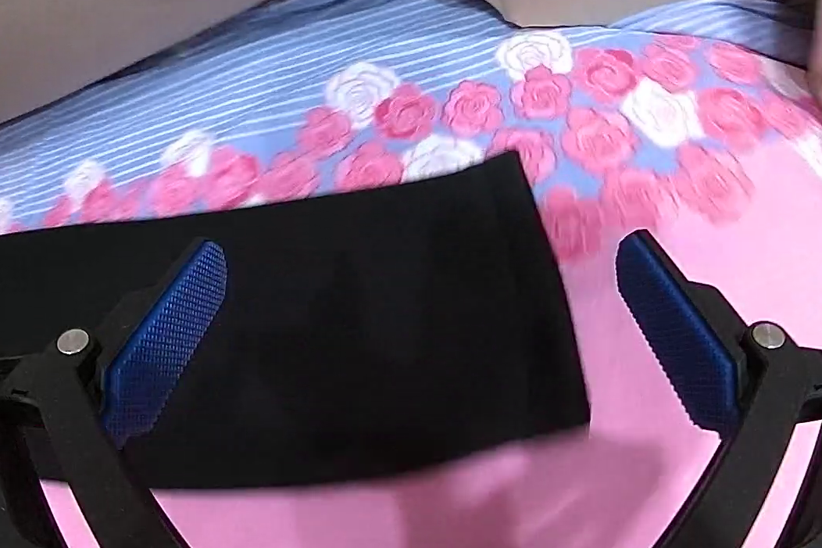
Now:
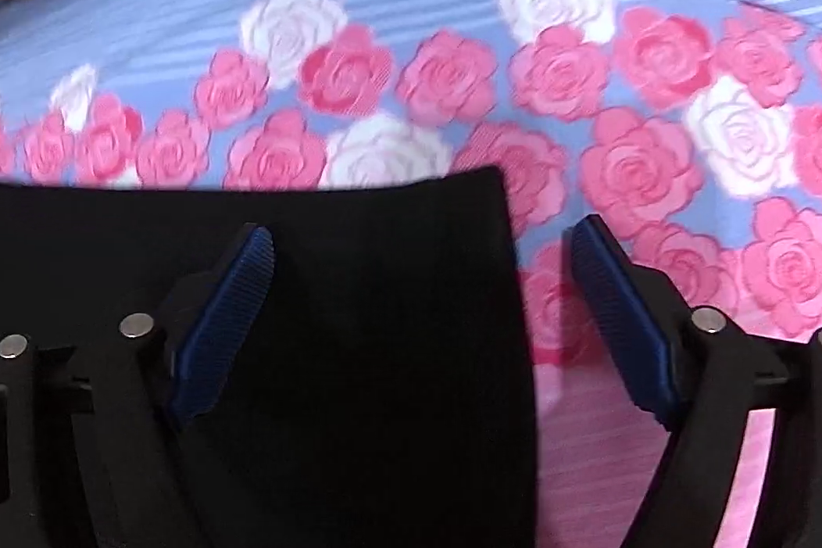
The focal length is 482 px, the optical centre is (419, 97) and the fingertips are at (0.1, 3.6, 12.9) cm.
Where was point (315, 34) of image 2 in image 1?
[379, 91]
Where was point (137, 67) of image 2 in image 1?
[247, 126]
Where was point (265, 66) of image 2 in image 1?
[347, 115]
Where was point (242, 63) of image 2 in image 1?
[331, 115]
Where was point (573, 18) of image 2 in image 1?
[545, 60]
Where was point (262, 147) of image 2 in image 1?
[357, 166]
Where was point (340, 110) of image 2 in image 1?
[406, 137]
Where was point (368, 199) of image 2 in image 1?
[432, 184]
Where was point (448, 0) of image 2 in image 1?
[465, 60]
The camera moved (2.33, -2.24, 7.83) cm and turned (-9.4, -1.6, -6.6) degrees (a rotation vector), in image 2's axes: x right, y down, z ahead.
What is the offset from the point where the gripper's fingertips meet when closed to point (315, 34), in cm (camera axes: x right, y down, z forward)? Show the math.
Same point in image 1: (379, 91)
Lens distortion: small
With the camera's turn undone = (379, 91) rotated by (9.4, 1.6, 6.6) degrees = (398, 7)
Disparity in x = 398 - 315 = 83 px
Pixels from centre = 398 - 419 = -21 px
Depth = (focal length × move right - pixels from centre × move ahead) / disparity = (482 × 2.33 - (-21) × 7.83) / 83 = (1123.06 - (-164.43)) / 83 = 1287.49 / 83 = 15.5 cm
Right of the camera = (x - centre x) × depth / focal length = (315 - 419) × 15.5 / 482 = -3.3 cm
Down from the camera = (y - centre y) × depth / focal length = (34 - 97) × 15.5 / 482 = -2.0 cm
Offset = (right, down, depth) - fingertips = (-3.3, -2.0, 15.5) - (0.1, 3.6, 12.9) = (-3.4, -5.6, 2.6) cm
If I closed now, would that point be between the fingertips? no
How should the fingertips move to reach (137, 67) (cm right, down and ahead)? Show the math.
Same point in image 1: (247, 126)
Lens distortion: too large to triangulate
Estimated depth ≈ 15.9 cm
Right of the camera ≈ -10.7 cm
Down from the camera ≈ -1.1 cm
Offset = (right, down, depth) - fingertips = (-10.7, -1.1, 15.9) - (0.1, 3.6, 12.9) = (-10.8, -4.7, 3.0) cm
If I closed now, would that point be between the fingertips? no
